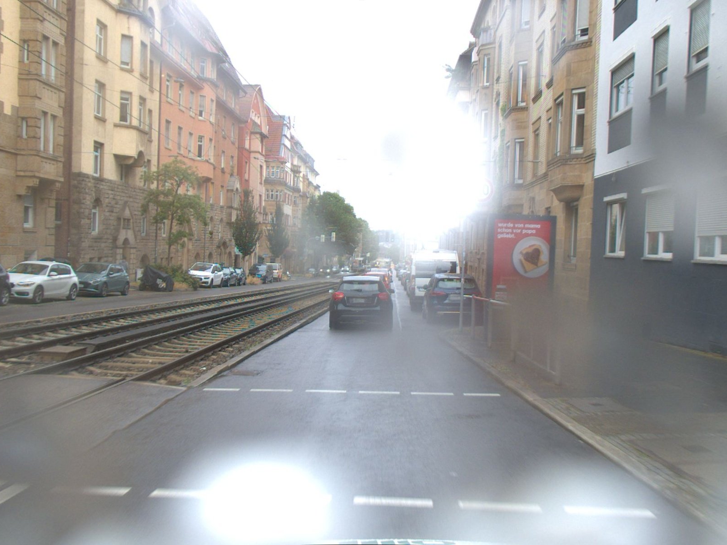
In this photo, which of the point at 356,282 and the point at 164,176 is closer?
the point at 356,282

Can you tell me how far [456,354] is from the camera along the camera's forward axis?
44.0 feet

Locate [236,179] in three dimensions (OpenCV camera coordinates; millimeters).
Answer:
(-13258, -9238, 76438)

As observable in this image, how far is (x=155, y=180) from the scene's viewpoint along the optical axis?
44.0 m

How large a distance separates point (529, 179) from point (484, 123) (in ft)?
48.9

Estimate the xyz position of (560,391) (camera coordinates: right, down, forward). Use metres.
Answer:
(2.34, 1.35, 8.77)

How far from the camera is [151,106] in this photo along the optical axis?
5084 cm

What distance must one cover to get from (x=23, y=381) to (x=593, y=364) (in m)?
7.97

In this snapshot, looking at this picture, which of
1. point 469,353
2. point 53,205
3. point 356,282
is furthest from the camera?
point 53,205

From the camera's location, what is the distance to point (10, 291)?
24219 mm

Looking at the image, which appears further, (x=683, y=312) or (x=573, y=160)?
(x=573, y=160)

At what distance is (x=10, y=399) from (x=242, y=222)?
6064cm

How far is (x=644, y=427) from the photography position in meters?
6.80

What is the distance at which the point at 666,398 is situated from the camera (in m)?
8.13

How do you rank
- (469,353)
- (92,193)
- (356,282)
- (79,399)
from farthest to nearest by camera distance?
(92,193) > (356,282) > (469,353) > (79,399)

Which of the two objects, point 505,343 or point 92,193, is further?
point 92,193

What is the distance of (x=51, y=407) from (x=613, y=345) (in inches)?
412

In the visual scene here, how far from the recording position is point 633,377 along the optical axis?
32.1ft

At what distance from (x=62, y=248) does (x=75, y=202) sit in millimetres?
2524

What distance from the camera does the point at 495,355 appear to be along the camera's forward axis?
497 inches

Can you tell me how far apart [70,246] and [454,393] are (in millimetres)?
35782

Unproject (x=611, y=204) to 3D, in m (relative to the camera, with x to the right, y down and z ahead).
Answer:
(6.76, -1.76, 20.01)

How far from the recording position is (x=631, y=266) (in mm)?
18032
